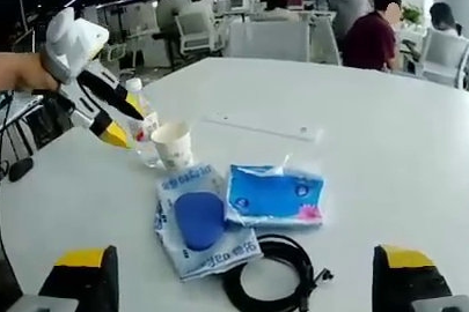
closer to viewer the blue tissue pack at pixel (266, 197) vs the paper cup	the blue tissue pack
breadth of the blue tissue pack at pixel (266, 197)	8.2 cm
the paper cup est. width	6.0 cm
